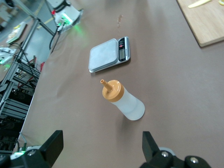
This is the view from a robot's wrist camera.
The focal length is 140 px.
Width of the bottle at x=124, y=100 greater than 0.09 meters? No
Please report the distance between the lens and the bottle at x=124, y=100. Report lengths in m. Approx. 0.339 meters
